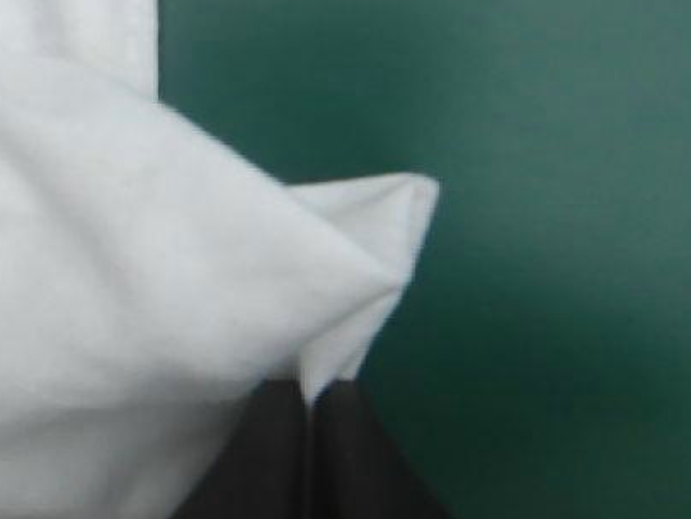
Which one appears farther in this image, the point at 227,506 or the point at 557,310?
the point at 557,310

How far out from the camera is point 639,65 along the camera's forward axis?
0.322ft

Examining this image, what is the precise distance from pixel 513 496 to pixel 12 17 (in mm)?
93

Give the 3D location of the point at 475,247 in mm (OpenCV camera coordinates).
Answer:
(16, -2, 108)

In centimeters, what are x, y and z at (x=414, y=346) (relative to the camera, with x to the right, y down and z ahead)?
(0.9, 1.1, 11.2)

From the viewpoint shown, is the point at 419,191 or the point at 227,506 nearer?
the point at 227,506

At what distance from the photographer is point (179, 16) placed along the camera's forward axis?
0.101 meters

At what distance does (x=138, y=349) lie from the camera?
0.374ft

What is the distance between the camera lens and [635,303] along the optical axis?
0.356ft

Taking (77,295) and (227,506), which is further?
(77,295)

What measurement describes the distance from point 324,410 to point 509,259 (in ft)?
0.100

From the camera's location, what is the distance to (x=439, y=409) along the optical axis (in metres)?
0.115

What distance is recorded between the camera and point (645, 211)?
10.4cm

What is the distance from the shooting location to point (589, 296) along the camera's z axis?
0.109 meters

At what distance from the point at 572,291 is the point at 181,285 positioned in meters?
0.050

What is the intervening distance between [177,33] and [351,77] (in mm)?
22

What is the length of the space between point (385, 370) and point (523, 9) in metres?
0.049

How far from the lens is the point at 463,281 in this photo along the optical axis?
109 millimetres

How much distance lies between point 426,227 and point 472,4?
0.091 feet

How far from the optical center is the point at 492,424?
0.115 metres

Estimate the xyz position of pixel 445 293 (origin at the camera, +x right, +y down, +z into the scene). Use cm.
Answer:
(1.3, 0.4, 11.0)
